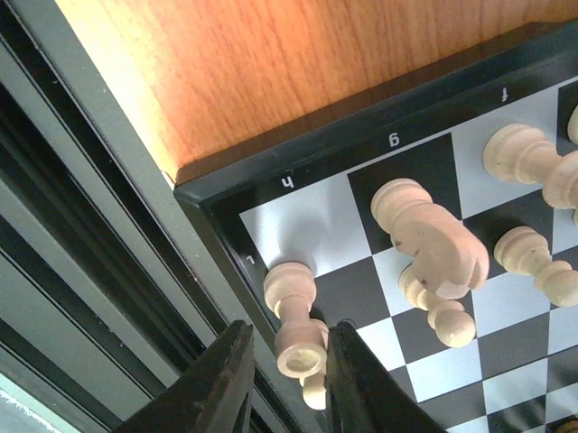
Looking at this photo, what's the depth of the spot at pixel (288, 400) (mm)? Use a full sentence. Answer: From where the picture was taken, the spot at pixel (288, 400) is about 203 mm away.
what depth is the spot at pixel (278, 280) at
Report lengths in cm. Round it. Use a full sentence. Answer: The spot at pixel (278, 280) is at a depth of 11 cm.
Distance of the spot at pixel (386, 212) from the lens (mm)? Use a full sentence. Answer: Seen from the camera, the spot at pixel (386, 212) lies at a depth of 100 mm.
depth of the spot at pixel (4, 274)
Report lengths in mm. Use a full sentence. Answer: Looking through the camera, the spot at pixel (4, 274) is about 121 mm away.
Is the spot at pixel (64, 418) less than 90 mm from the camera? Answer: no
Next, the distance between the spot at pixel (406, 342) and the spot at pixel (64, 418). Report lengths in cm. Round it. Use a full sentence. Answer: A straight line from the spot at pixel (406, 342) to the spot at pixel (64, 418) would be 16 cm long.
